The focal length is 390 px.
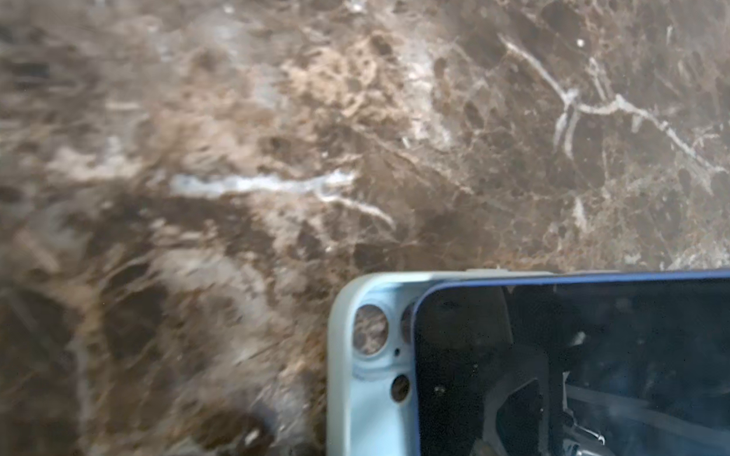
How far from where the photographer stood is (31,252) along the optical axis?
0.079 m

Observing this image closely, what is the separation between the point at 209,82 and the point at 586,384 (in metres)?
0.117

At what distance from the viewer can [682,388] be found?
0.091 m

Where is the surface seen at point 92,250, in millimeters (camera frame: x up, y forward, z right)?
(-5, 84, -56)

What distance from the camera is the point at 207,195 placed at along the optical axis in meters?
0.096

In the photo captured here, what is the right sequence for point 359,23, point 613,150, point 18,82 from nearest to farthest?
point 18,82 → point 359,23 → point 613,150

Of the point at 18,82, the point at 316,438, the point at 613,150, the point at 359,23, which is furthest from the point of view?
the point at 613,150

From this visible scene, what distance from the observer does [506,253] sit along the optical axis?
0.477 feet

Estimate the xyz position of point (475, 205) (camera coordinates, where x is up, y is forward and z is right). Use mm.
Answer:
(7, 140, 40)

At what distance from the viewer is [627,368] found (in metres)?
0.093

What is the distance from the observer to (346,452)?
9.7 cm

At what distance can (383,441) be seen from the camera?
0.347 ft

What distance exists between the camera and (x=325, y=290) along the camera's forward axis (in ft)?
0.355

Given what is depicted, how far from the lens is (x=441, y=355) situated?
0.105 metres

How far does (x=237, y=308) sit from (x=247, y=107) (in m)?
0.048

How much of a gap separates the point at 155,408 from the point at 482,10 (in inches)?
6.31

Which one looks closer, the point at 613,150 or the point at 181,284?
the point at 181,284

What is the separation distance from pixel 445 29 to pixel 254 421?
0.132 m

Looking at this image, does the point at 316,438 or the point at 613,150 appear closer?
the point at 316,438

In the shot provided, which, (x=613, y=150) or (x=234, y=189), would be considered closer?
(x=234, y=189)

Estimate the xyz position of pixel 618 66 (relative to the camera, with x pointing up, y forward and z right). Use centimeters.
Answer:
(7.7, 20.0, 13.1)

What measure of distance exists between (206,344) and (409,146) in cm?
8.0
